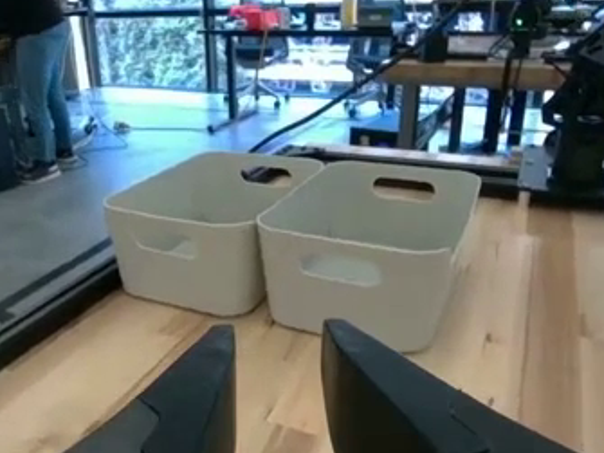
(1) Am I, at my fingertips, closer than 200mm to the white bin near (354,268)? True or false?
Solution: false
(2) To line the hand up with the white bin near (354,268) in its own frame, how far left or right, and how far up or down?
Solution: 81mm right; 98mm down
